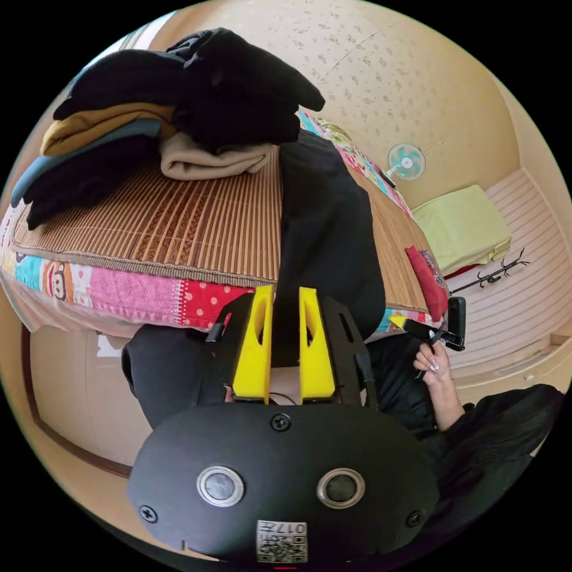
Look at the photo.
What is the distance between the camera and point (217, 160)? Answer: About 8.9 inches.
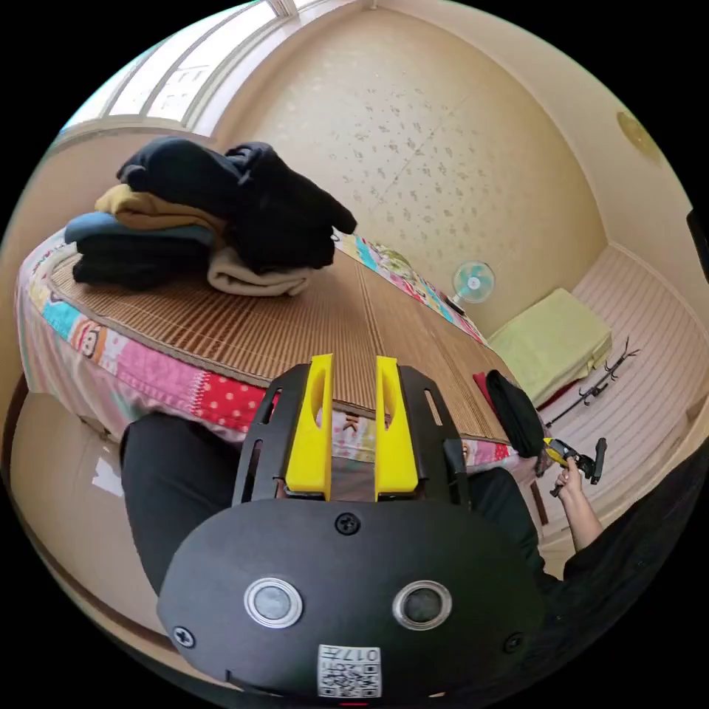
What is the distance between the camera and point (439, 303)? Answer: About 56.9 inches.
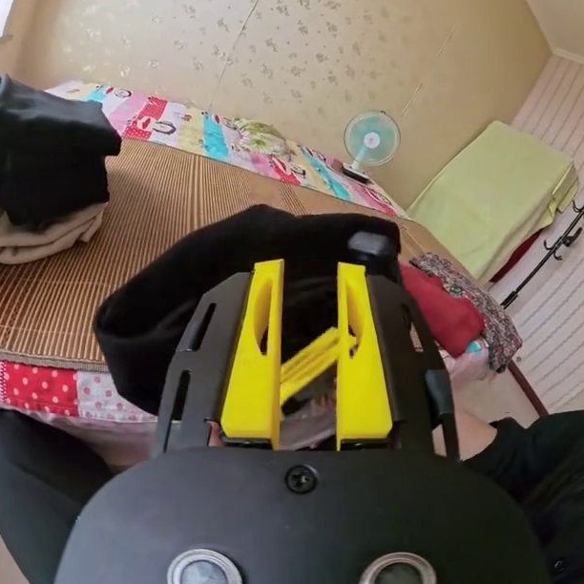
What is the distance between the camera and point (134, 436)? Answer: About 12.9 inches.
